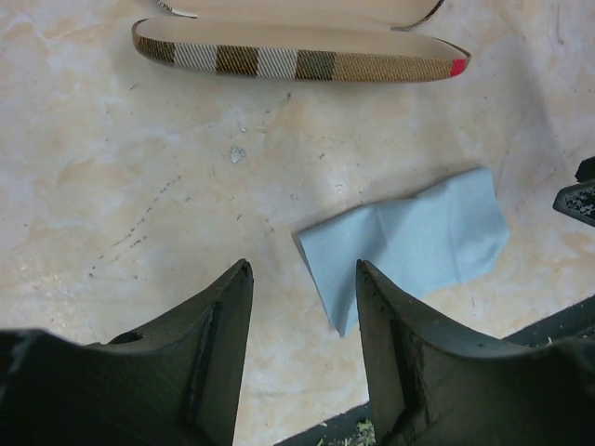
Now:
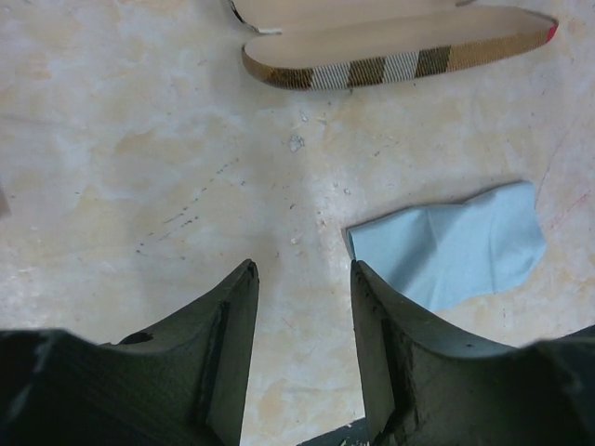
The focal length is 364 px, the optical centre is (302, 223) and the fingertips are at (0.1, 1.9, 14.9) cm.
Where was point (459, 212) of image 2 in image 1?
[409, 207]
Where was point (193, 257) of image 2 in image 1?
[146, 275]
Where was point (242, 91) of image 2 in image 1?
[177, 110]
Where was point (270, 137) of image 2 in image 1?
[210, 152]
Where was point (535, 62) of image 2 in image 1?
[482, 45]
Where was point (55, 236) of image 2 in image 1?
[9, 268]
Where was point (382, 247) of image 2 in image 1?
[333, 249]
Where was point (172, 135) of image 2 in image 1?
[112, 160]
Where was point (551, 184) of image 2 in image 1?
[512, 167]
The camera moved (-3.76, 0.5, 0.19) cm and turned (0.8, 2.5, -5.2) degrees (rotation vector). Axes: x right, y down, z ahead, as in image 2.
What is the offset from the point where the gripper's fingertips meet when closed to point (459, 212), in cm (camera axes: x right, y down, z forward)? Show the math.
In image 1: (409, 207)
Lens distortion: small
With the camera's turn undone = (409, 207) rotated by (-0.8, -2.5, 5.2) degrees = (393, 221)
Parallax in x = 393 − 459 = -66 px
Pixels from centre = 393 − 302 = 91 px
Depth = (focal length × move right − pixels from centre × move ahead) / parallax = (364 × (-3.76) − 91 × 0.19) / (-66) = (-1368.64 − 17.29) / (-66) = -1385.93 / (-66) = 21.0 cm
Right of the camera = (x − centre x) × depth / focal length = (459 − 302) × 21.0 / 364 = 9.1 cm
Down from the camera = (y − centre y) × depth / focal length = (212 − 223) × 21.0 / 364 = -0.6 cm
From the fingertips = (right, down, depth) − fingertips = (9.1, -0.6, 21.0) − (0.1, 1.9, 14.9) = (9.0, -2.5, 6.1) cm
Is that point where the fingertips would close? no
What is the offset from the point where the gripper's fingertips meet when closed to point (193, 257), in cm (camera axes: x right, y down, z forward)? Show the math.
In image 1: (146, 275)
Lens distortion: small
With the camera's turn undone = (146, 275) rotated by (-0.8, -2.5, 5.2) degrees = (122, 266)
Parallax in x = 122 − 193 = -71 px
Pixels from centre = 122 − 302 = -180 px
Depth = (focal length × move right − pixels from centre × move ahead) / parallax = (364 × (-3.76) − (-180) × 0.19) / (-71) = (-1368.64 − (-34.2)) / (-71) = -1334.44 / (-71) = 18.8 cm
Right of the camera = (x − centre x) × depth / focal length = (193 − 302) × 18.8 / 364 = -5.6 cm
Down from the camera = (y − centre y) × depth / focal length = (257 − 223) × 18.8 / 364 = 1.8 cm
From the fingertips = (right, down, depth) − fingertips = (-5.6, 1.8, 18.8) − (0.1, 1.9, 14.9) = (-5.7, -0.1, 3.9) cm
Is that point where the fingertips would close? no
